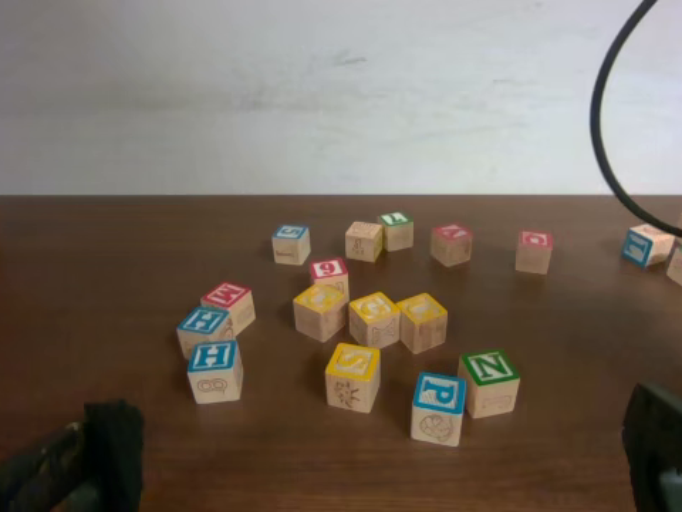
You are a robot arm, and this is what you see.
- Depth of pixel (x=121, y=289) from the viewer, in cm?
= 45.4
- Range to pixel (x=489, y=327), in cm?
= 37.5
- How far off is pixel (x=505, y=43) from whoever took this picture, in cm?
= 51.7
